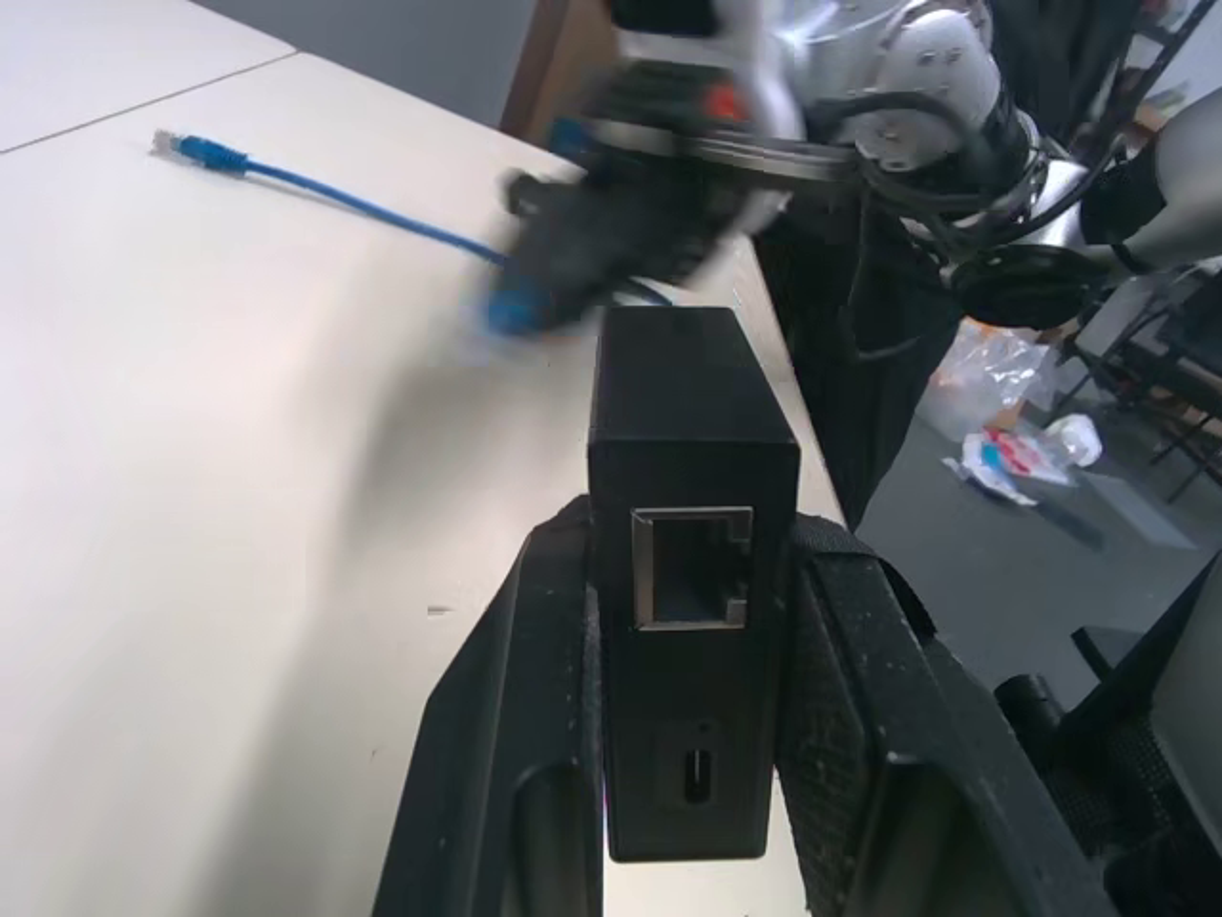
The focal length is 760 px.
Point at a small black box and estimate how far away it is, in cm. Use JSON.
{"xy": [694, 449], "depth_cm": 7.2}
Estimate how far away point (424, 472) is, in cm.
25.9
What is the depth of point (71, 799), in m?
0.148
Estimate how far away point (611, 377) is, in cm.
8.9
